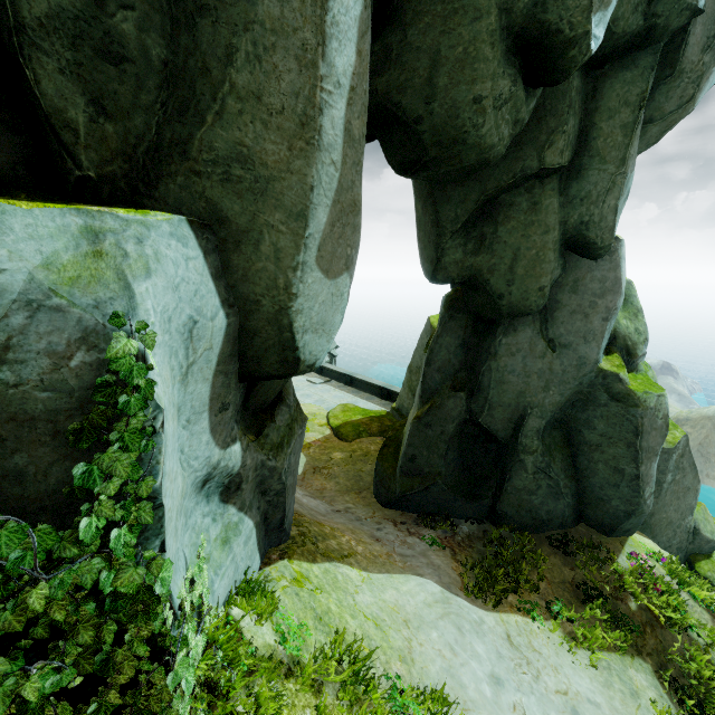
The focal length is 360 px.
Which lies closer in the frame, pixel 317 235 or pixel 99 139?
pixel 99 139

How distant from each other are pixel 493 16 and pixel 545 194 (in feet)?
12.2

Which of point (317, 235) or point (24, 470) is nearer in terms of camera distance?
point (24, 470)

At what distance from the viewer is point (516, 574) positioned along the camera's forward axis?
8.72 metres

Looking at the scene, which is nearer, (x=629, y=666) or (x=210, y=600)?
(x=210, y=600)

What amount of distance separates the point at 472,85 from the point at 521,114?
142 centimetres

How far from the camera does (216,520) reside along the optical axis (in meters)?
4.53

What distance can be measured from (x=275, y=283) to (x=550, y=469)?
910 centimetres

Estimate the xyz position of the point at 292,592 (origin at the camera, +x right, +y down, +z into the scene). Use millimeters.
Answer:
(-980, 3528, 5363)

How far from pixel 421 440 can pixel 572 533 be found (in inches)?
187

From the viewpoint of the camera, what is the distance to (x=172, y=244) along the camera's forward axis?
2.85m

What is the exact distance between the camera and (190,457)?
3.67 meters

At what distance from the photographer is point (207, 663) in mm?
3617

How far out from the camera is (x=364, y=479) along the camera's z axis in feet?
42.1

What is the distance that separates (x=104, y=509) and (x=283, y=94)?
3553 mm

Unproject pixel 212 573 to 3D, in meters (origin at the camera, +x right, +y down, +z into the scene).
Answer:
(-1.66, 2.49, 4.11)

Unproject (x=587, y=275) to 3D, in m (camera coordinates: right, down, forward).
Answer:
(5.51, -1.97, 8.59)

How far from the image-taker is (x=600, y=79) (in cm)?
718

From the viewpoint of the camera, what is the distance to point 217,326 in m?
3.42

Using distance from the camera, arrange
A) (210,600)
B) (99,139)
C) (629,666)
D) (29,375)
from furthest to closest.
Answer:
(629,666)
(210,600)
(99,139)
(29,375)

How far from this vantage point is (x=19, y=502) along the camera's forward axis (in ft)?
7.57

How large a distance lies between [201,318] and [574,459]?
33.6 feet

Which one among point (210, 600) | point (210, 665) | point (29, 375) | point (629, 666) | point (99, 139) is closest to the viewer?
point (29, 375)
